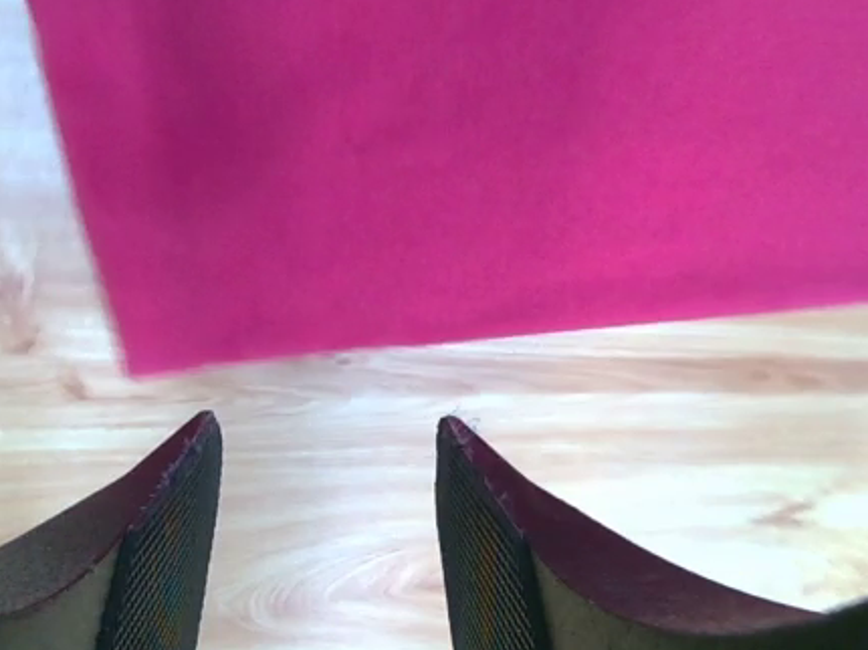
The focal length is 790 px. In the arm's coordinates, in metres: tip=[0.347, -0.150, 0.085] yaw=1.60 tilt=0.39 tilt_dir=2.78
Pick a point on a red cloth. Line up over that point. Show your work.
Red cloth: pixel (392, 89)
Going straight down, the gripper lands at: (287, 276)
Gap right in the picture ≈ 0.026 m
Gap up in the picture ≈ 0.049 m
Picture right, in the arm's axes = (cos(yaw), sin(yaw)) = (cos(1.60), sin(1.60)) = (-0.029, 1.000)
Picture up, in the arm's axes = (-sin(yaw), cos(yaw)) = (-1.000, -0.029)
Move = gap right × picture right + gap up × picture up = 0.026 × (-0.029, 1.000) + 0.049 × (-1.000, -0.029) = (-0.050, 0.025) m
New position = tip + move = (0.347, -0.150) + (-0.050, 0.025) = (0.297, -0.125) m
Length of the move = √((-0.050)² + 0.025²) = 0.056 m
Lined up before moving (within 0.02 m)? 0.056 ≥ 0.02, so no
